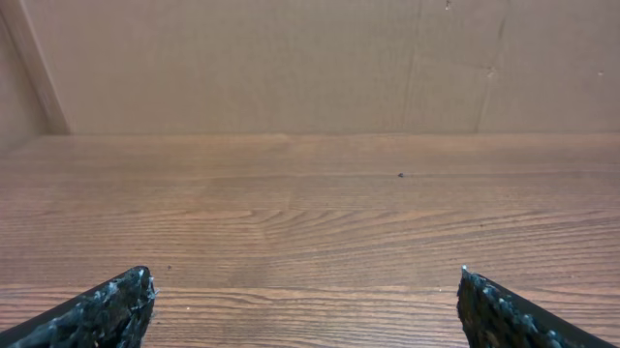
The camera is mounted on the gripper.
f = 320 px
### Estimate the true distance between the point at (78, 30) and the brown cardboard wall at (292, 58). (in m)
0.377m

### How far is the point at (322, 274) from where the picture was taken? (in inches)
12.4in

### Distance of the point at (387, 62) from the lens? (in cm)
56.1cm

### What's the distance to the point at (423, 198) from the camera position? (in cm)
42.6cm

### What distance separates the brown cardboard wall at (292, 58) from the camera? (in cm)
56.2cm

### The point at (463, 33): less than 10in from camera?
no

